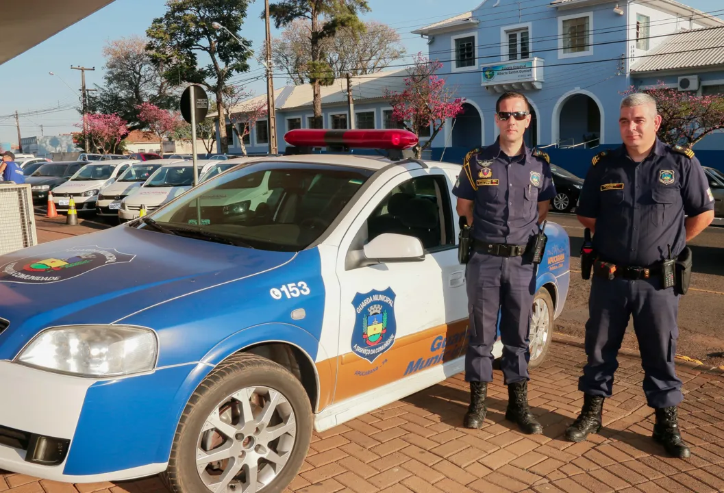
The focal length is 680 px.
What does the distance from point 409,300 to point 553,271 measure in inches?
67.1

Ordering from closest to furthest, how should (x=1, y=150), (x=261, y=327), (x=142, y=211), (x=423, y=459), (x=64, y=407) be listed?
(x=64, y=407) < (x=261, y=327) < (x=423, y=459) < (x=142, y=211) < (x=1, y=150)

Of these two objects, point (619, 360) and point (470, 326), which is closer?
point (470, 326)

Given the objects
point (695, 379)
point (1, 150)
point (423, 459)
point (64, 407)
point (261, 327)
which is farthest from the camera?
point (1, 150)

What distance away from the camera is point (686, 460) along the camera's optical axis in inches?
149

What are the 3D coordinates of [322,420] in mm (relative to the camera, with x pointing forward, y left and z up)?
(3484, 203, -887)

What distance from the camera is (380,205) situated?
3861 mm

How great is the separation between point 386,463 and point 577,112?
3205 cm

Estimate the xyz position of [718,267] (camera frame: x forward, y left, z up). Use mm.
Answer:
(10359, -5410, -317)

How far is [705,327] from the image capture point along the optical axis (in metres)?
6.82

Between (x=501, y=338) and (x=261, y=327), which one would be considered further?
(x=501, y=338)

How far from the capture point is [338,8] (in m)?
33.2

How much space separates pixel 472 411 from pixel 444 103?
3075 cm

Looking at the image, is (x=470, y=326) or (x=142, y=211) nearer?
(x=470, y=326)

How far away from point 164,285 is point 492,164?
6.74 feet

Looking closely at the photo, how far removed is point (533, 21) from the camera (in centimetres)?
3156

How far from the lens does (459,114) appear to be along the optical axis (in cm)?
3594

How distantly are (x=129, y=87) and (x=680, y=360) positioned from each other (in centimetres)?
6188

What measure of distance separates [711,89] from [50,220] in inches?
958

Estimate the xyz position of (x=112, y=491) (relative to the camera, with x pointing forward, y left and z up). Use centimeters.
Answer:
(330, 121, -119)

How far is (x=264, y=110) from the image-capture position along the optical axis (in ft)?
155

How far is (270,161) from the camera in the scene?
4.55 meters

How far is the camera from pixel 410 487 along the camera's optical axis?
3404 mm
